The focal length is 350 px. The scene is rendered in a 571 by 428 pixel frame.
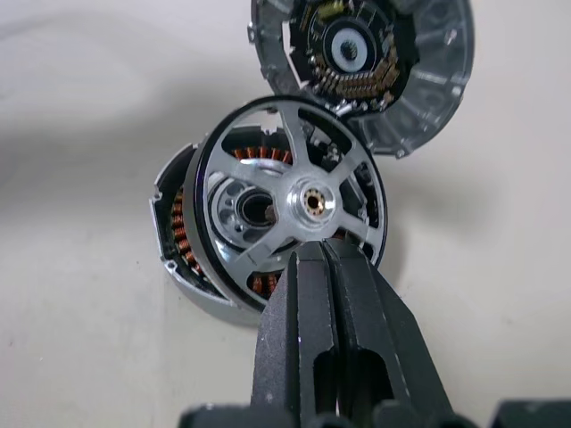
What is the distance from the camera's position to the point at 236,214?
0.449 ft

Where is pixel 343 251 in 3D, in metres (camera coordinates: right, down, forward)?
(0.015, 0.009, 0.083)

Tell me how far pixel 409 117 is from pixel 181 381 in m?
0.14

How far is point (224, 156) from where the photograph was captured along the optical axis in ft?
0.38

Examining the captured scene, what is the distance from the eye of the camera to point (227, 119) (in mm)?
121

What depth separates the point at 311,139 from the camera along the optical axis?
14.4cm

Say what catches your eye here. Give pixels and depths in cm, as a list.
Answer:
- grey notched lid [365, 62]: 14.0 cm
- spoked rotor [303, 201]: 12.3 cm

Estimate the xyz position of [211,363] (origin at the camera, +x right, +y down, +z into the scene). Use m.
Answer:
(-0.028, 0.059, 0.139)

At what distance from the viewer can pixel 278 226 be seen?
0.11 meters

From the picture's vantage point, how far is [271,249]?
0.11 metres

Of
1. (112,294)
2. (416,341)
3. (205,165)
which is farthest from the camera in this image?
(112,294)

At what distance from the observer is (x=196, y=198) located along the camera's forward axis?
11.9 centimetres

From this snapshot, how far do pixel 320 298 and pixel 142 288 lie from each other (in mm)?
109

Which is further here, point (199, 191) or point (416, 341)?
point (199, 191)

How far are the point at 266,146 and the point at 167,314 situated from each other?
0.08m

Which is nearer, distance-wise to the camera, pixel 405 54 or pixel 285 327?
pixel 285 327

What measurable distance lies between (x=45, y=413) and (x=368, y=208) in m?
0.14

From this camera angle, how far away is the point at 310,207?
126 millimetres
